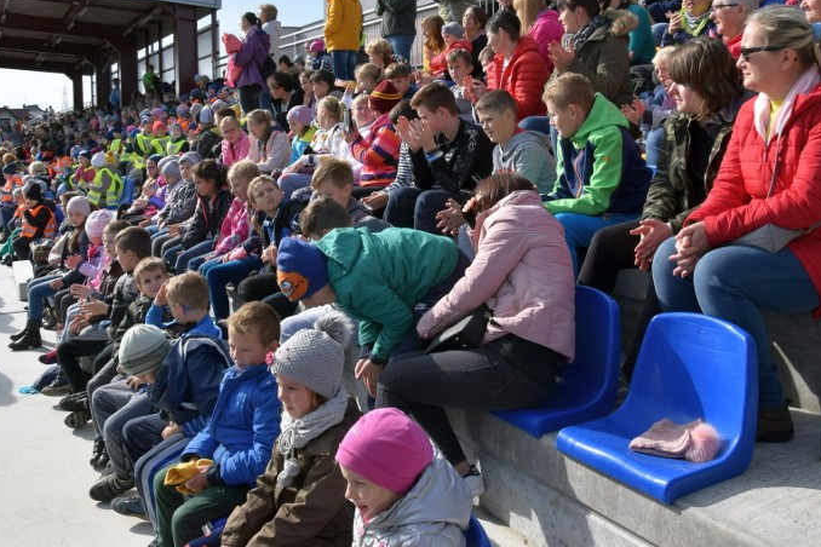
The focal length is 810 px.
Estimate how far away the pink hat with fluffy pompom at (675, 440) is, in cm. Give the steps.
Edges: (633, 438), (719, 452)
Real size ≈ 28.0 cm
Size in the image = √((719 - 633)² + (452 - 438)²) = 87 px
Depth = focal length · real size / size in the image = 810 · 28.0 / 87 = 260.7 cm
